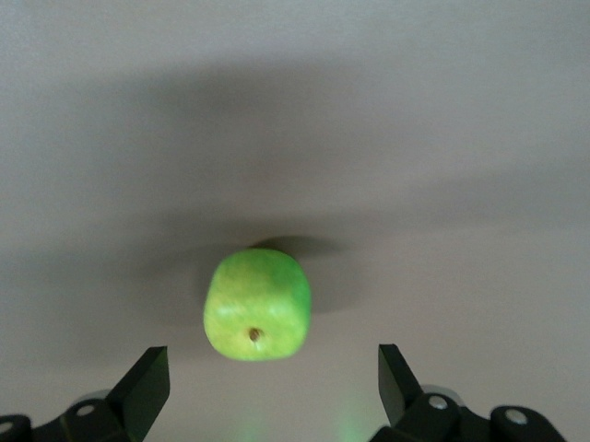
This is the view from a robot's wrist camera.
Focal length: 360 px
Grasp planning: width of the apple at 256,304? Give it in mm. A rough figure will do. 75 millimeters
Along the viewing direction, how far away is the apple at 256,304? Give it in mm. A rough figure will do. 233 millimeters
